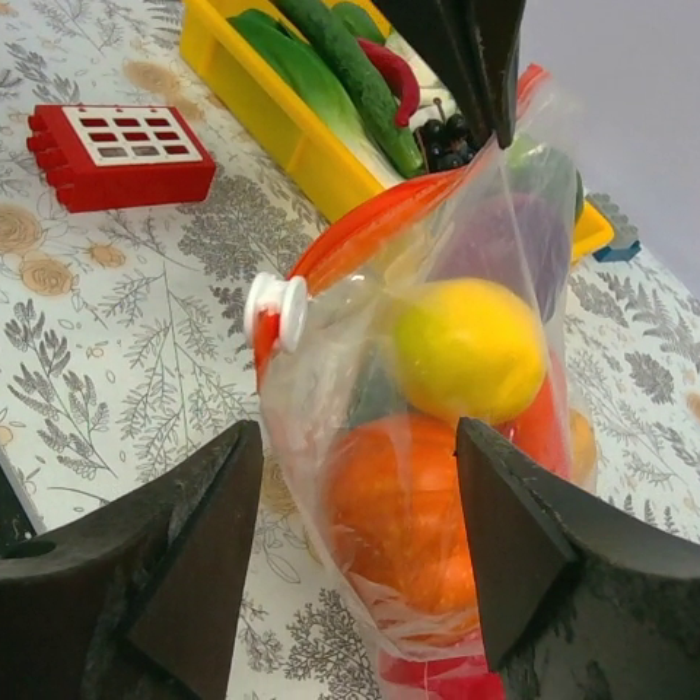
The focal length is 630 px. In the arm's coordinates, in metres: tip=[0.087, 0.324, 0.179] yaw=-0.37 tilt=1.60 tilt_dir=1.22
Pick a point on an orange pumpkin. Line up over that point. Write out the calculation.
Orange pumpkin: at (393, 511)
Spot straight below the gripper: (192, 648)
Offset right in the image ≈ 0.026 m
Offset up in the image ≈ 0.002 m
Image right, in the arm's axes = (cos(yaw), sin(yaw)) = (cos(-0.37), sin(-0.37)) = (0.932, -0.362)
Image up, in the arm's axes = (-sin(yaw), cos(yaw)) = (0.362, 0.932)
Move = offset right * image right + offset up * image up = 0.026 * (0.932, -0.362) + 0.002 * (0.362, 0.932) = (0.025, -0.008) m
Target = tip + move = (0.087, 0.324) + (0.025, -0.008) = (0.112, 0.316) m
Length of the move = sqrt(0.025^2 + (-0.008)^2) = 0.026 m
Lined up before the move (within 0.02 m)? 0.026 >= 0.02, so no
